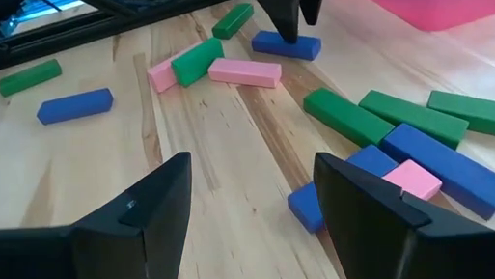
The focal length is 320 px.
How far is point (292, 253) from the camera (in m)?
0.193
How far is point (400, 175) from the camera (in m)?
0.204
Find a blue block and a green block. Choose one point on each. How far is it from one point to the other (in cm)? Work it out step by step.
Blue block: at (479, 187), depth ≈ 18.8 cm
Green block: at (361, 125), depth ≈ 24.2 cm
Offset across the image ≈ 6.1 cm
Depth offset = 24.2 - 18.8 = 5.4 cm
Distance = √(offset across the image² + depth offset²) = √(6.1² + 5.4²) = 8.1 cm
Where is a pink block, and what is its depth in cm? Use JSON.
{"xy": [410, 177], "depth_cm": 20.1}
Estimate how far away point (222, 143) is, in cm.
27.3
